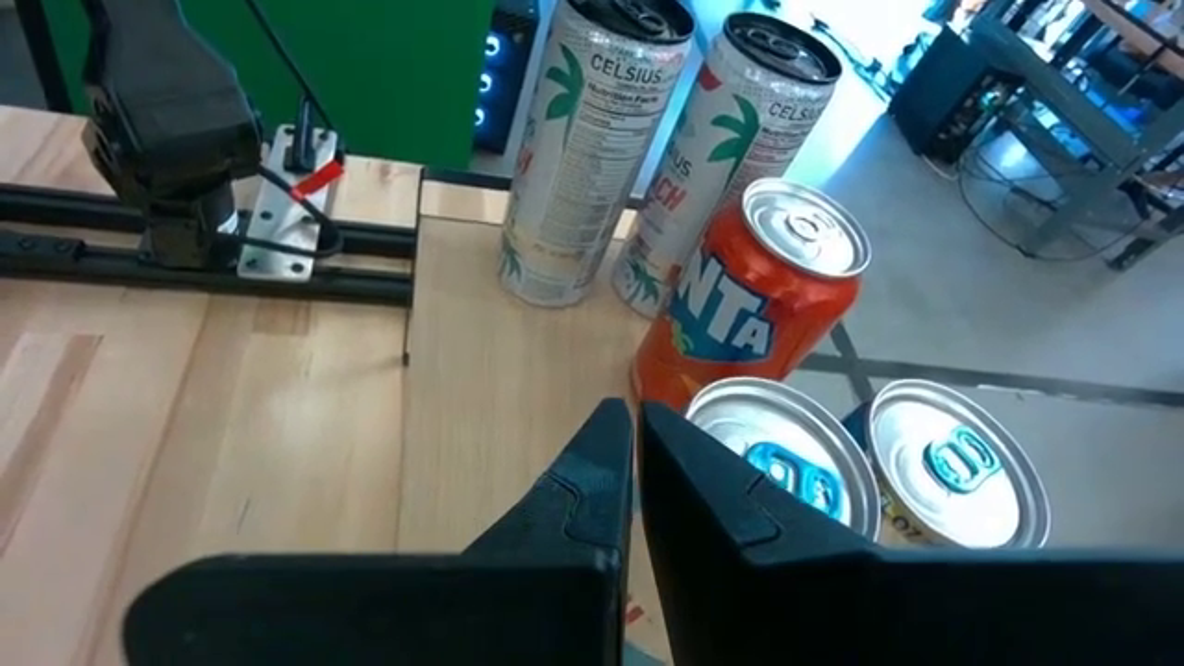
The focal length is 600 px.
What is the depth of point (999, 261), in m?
2.518
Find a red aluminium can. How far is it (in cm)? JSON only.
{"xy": [766, 283], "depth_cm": 21.8}
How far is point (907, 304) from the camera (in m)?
2.141
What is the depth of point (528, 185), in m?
0.284
